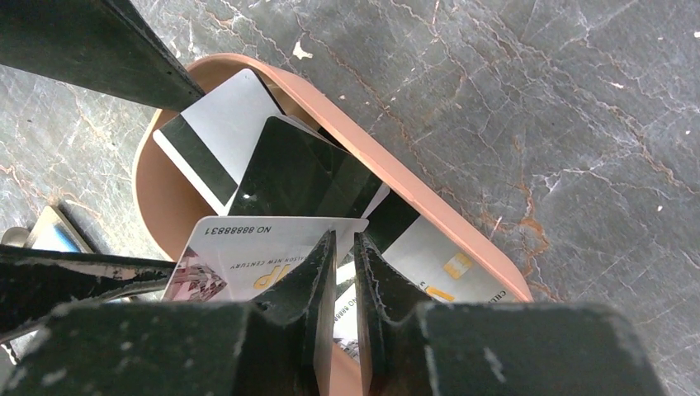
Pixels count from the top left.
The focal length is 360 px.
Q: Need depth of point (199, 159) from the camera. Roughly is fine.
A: approx. 14 cm
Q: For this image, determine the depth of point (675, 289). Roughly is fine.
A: approx. 14 cm
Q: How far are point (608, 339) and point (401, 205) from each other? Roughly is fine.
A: approx. 13 cm
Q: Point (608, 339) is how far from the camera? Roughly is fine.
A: approx. 3 cm
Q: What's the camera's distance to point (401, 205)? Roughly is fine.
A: approx. 16 cm
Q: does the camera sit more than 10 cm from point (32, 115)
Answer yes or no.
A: yes
